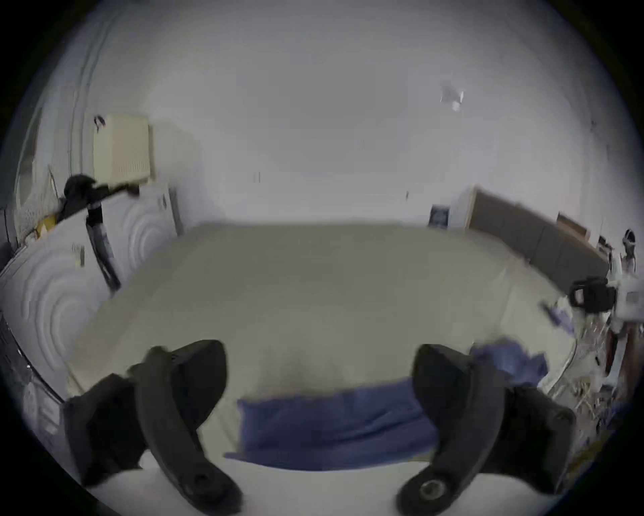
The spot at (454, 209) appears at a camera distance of 121 centimetres.
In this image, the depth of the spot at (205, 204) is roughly 110 centimetres.
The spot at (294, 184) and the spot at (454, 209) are 120 centimetres apart.
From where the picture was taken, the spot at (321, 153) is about 101 centimetres away.
